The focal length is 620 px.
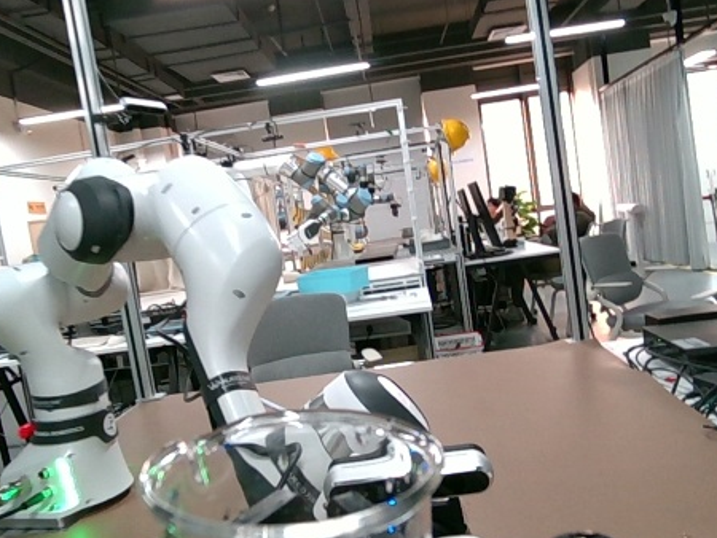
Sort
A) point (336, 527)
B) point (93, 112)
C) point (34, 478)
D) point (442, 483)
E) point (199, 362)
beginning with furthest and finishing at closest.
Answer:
1. point (93, 112)
2. point (34, 478)
3. point (199, 362)
4. point (442, 483)
5. point (336, 527)

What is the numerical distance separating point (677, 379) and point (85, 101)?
4.981ft

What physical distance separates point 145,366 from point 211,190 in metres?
1.121

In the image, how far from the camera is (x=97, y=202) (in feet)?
2.209

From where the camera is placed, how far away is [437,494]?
0.470 m

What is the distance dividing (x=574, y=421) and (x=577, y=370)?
0.312m

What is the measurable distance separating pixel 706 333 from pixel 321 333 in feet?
4.952

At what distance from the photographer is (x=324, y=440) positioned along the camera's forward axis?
14.4 centimetres

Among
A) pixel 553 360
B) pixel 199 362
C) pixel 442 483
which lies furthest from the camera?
pixel 553 360

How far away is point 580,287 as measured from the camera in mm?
1546

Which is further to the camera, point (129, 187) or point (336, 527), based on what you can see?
point (129, 187)

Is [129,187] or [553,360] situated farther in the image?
[553,360]

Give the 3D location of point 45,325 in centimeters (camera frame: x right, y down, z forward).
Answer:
(-46.1, 8.4, 90.5)

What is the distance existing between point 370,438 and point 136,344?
5.250 ft

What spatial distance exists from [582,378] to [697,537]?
0.618 meters

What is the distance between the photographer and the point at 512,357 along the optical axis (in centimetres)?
151.9

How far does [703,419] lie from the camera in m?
0.958

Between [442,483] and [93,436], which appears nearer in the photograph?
[442,483]

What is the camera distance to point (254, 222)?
652mm

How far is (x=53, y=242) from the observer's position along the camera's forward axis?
32.66 inches

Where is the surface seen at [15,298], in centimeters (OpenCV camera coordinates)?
(-49.2, 4.3, 88.0)

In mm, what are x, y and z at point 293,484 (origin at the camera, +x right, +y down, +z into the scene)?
(-15, 49, 139)

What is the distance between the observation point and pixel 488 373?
4.614 ft
